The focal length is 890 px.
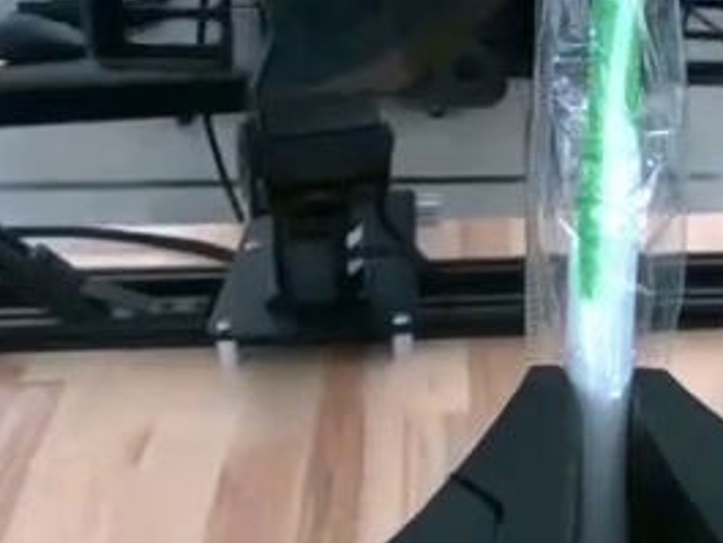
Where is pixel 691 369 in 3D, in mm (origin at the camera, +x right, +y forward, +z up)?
(203, 521, -61)

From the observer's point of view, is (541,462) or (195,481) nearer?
(541,462)

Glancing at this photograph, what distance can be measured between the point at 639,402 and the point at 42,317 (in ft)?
1.824

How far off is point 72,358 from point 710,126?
3.283 metres

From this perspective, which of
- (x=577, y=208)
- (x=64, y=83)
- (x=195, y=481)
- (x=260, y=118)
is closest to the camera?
(x=577, y=208)

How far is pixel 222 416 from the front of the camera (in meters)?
0.520

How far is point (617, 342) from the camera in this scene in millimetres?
98

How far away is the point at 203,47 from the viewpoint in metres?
0.230

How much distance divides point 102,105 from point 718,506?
0.934 meters

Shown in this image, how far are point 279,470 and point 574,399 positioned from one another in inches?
15.66

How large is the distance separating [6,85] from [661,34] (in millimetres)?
903

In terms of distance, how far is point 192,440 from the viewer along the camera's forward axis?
503 millimetres

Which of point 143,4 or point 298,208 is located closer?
point 143,4

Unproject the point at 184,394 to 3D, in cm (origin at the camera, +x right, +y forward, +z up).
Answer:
(-10.0, 54.2, -7.1)

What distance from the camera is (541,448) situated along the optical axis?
0.263ft

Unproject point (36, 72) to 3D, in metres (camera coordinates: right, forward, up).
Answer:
(-0.308, 0.919, 0.193)

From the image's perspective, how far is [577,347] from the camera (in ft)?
0.328

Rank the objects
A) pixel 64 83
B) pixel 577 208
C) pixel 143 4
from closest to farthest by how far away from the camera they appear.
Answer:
1. pixel 577 208
2. pixel 143 4
3. pixel 64 83

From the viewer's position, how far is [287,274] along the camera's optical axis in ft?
1.850

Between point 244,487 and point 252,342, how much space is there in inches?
4.65

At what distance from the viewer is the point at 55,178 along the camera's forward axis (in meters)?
3.064

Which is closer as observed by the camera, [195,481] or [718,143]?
[195,481]

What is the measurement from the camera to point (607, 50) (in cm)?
10.4
